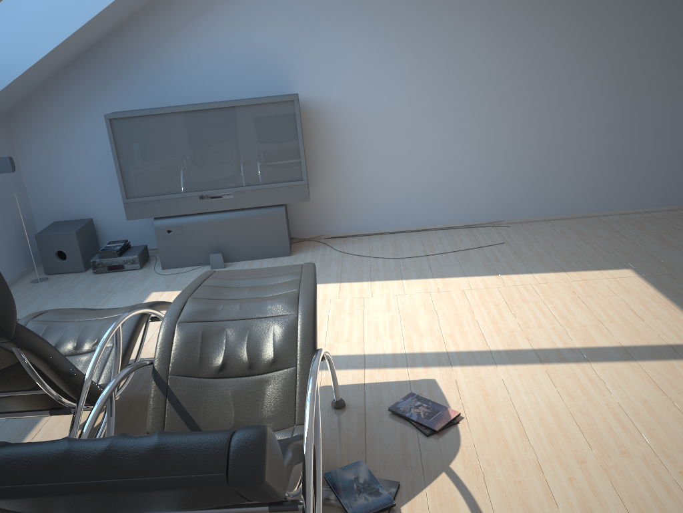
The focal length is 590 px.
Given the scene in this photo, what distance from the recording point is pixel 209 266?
18.1ft

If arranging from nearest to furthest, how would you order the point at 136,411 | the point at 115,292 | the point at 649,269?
the point at 136,411 < the point at 649,269 < the point at 115,292

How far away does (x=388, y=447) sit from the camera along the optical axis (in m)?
2.75

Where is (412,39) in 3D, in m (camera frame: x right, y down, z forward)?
(0.64, -1.97, 5.36)

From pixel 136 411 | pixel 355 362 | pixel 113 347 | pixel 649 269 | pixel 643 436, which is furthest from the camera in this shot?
pixel 649 269

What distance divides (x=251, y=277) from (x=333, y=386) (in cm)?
71

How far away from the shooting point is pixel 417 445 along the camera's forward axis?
275cm

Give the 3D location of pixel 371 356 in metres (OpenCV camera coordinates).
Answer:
(0.18, 0.61, 3.59)

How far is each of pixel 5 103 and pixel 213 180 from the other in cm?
200

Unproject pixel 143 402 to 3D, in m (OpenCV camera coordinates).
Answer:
(-1.12, 0.82, 3.34)

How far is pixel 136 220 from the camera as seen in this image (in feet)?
19.7

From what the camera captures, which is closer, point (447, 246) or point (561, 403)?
point (561, 403)

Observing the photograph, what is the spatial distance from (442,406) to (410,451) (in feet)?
1.16

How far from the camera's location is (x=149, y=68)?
217 inches

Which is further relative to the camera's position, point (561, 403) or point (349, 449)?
point (561, 403)

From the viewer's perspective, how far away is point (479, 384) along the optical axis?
3189 millimetres

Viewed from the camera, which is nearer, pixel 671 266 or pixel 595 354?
pixel 595 354

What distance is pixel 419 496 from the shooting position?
2.44 metres

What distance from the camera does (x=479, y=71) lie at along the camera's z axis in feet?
17.8

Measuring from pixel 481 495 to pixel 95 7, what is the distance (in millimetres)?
4526

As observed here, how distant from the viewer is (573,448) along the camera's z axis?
2626 mm

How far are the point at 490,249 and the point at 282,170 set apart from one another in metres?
1.99

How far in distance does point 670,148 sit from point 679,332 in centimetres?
279
